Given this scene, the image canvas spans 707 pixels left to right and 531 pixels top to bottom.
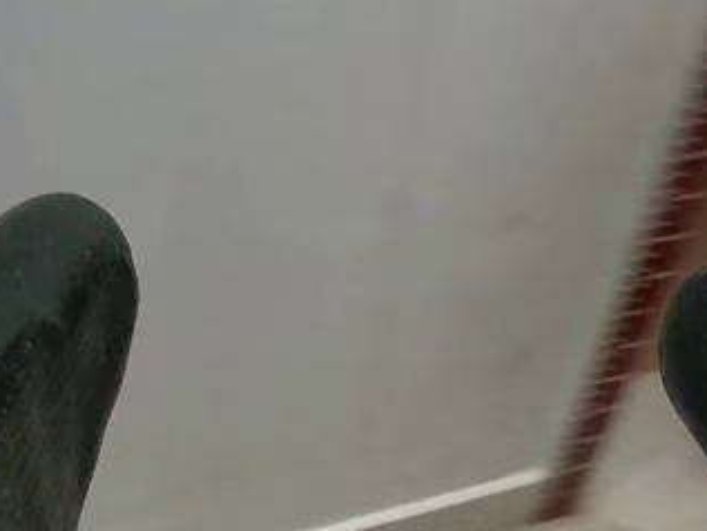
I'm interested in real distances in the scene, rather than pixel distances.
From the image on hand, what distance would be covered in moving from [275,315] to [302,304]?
0.087ft

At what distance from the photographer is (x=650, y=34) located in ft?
2.71

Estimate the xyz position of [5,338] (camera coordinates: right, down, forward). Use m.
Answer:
(-0.027, 0.006, 0.070)

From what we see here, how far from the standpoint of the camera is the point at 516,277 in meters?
0.91

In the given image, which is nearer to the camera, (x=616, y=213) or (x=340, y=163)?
(x=340, y=163)

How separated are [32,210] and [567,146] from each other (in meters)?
0.79

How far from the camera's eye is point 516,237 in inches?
34.74

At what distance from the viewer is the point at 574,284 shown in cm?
96.4

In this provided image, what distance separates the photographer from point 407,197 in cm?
79.6

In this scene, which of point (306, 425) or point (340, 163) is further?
point (306, 425)

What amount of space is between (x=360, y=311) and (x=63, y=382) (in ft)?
2.56

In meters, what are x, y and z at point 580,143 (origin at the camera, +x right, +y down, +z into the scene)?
(0.215, -0.115, 0.855)

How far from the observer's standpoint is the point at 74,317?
3.16 inches

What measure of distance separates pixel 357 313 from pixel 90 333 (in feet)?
2.53

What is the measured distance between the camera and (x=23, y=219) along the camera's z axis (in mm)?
94

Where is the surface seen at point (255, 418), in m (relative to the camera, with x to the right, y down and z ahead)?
(-0.094, 0.146, 0.864)

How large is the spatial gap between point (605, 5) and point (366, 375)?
0.42m

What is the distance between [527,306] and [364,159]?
0.29m

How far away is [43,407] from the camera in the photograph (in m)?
0.07

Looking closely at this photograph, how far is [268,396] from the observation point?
857 mm
